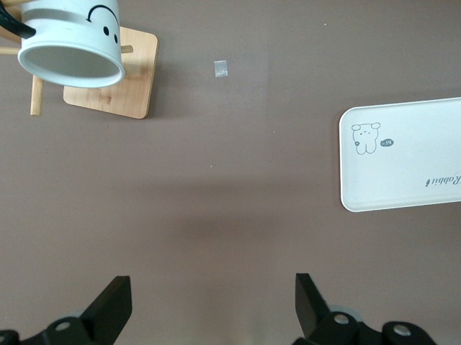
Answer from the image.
Query: Along the approach direction, how far is the black handle located at (24, 34) past the fingertips?
Result: 8.8cm
Query: my fingertips and the mug located at (87, 31), less than 10cm apart? Answer yes or no.
Result: No
Query: Looking at the image, is the black handle located at (24, 34) situated on the gripper's left or right?
Result: Left
